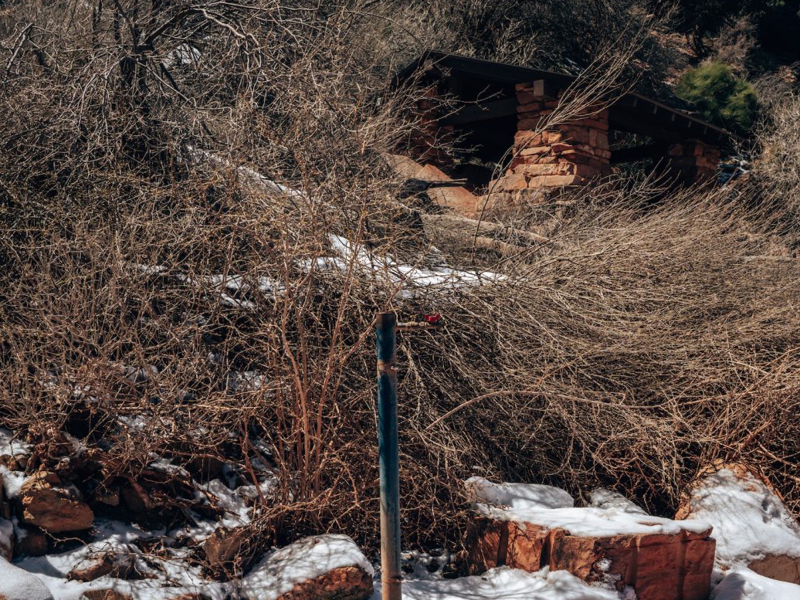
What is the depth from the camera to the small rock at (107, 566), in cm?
328.3
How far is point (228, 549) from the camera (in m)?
3.461
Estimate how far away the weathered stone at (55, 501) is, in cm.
340.2
